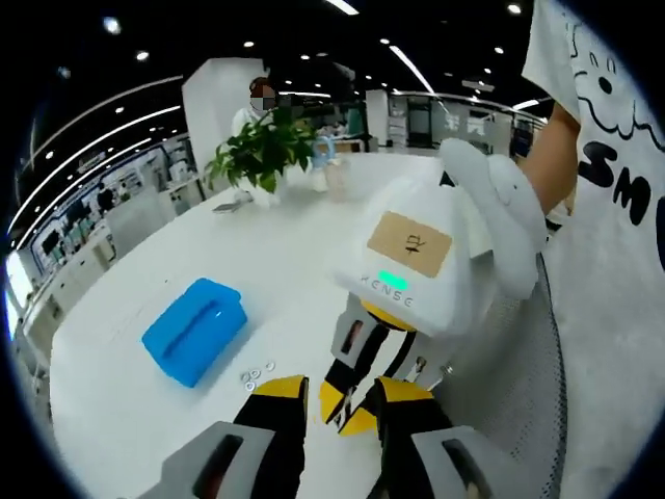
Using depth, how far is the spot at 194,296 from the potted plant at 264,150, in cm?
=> 46.3 cm
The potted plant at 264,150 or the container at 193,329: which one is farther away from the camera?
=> the potted plant
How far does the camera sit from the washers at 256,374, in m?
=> 0.250 m
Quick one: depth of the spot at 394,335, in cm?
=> 28.8 cm
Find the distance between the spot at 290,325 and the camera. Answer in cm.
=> 31.4 cm
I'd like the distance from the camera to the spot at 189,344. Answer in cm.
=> 28.0 cm
